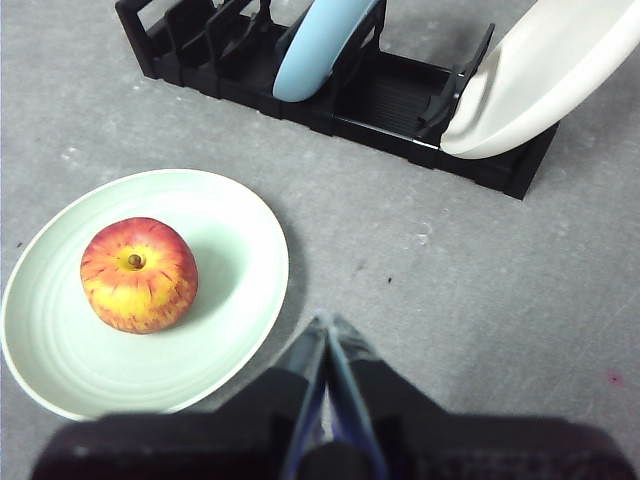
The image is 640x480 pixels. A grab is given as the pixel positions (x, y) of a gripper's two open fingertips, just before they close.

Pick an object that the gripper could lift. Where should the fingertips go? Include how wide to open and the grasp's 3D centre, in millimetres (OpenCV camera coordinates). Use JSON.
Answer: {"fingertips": [[83, 324], [204, 241]], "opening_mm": 89, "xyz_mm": [-119, 28, 297]}

